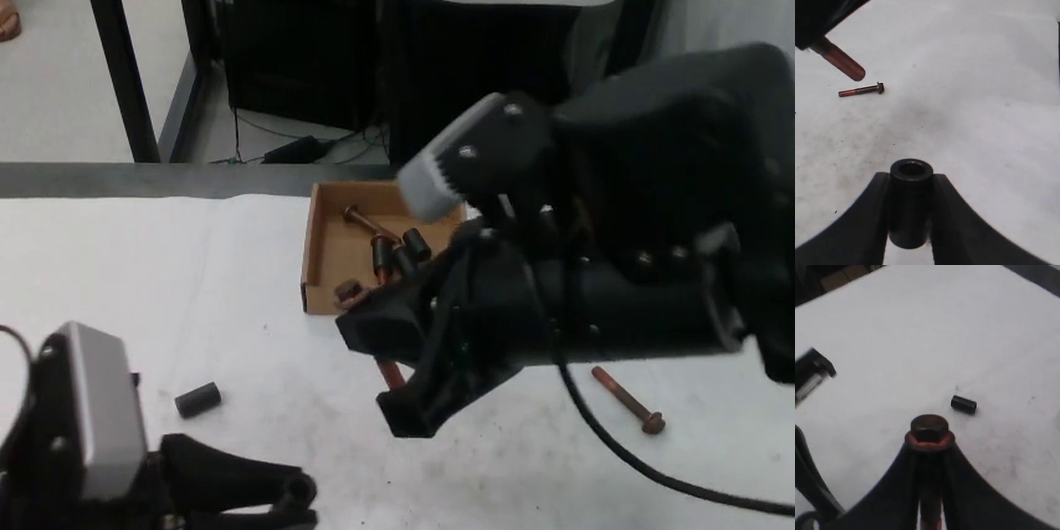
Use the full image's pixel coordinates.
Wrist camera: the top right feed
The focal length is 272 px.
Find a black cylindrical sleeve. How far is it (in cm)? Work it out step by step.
Location: (910, 203)
Edges: (906, 248), (913, 159)
Span in the image = √((913 − 906)² + (248 − 159)²) = 89 px
Actual span ≈ 3.7 cm
Depth = focal length × actual span ÷ span in the image = 272 × 3.7 ÷ 89 = 11.3 cm
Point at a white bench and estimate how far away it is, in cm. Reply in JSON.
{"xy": [979, 110], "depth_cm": 40.7}
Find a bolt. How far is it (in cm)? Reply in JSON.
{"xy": [841, 57], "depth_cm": 14.8}
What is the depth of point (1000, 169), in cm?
32.4
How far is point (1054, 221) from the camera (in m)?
0.28
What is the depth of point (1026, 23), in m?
0.63
